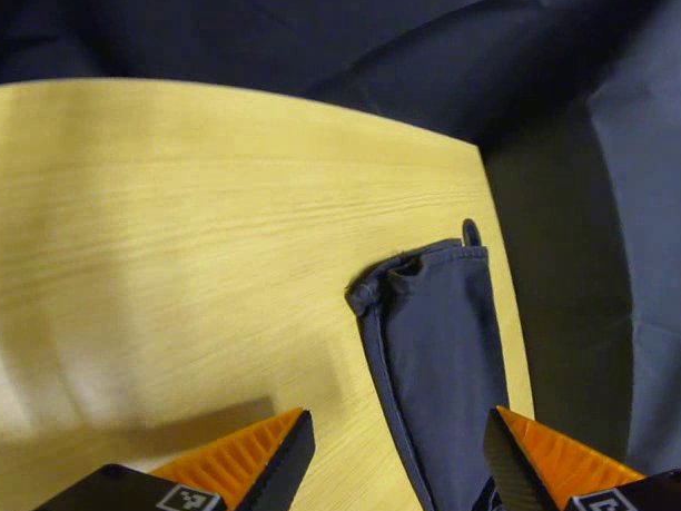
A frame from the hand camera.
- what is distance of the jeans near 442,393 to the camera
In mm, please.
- Around 276 millimeters.
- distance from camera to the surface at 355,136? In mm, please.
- About 291 millimeters from the camera.
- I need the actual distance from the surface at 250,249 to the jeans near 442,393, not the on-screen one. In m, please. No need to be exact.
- Somewhere around 0.21 meters.
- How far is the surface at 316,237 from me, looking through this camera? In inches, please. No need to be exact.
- Around 9 inches.
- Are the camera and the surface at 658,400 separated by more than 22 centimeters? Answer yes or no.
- Yes.
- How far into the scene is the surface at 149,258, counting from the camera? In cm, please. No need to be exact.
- Estimated at 15 centimeters.
